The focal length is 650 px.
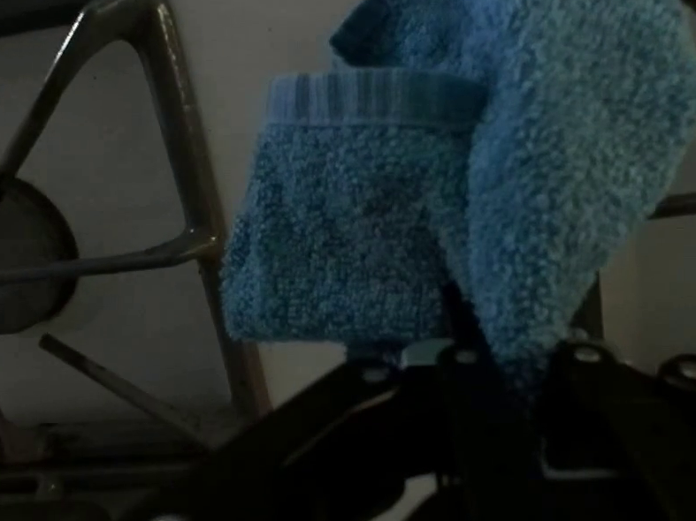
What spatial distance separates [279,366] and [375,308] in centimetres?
17.9

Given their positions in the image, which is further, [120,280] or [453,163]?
[120,280]

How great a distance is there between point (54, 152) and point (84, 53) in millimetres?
81

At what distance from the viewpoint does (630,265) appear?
279 mm

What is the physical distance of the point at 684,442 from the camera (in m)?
0.093

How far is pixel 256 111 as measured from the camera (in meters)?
0.280

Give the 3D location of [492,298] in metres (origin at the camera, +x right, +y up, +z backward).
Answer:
(0.028, -0.007, -0.124)

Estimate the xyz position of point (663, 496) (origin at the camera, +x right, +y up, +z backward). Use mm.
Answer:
(40, -30, -82)

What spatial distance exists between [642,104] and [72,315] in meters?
0.308

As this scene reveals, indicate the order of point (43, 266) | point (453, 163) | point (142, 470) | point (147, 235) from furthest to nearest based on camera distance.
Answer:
point (142, 470) > point (147, 235) > point (43, 266) > point (453, 163)

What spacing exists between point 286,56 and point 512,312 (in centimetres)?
18.3

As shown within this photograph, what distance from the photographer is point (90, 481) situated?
35.8 cm

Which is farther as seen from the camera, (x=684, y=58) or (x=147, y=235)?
(x=147, y=235)

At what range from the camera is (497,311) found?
12.3 cm

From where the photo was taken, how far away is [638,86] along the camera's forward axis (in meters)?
0.121

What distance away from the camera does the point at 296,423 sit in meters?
0.107

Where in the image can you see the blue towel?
(585, 105)

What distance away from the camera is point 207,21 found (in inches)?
10.57
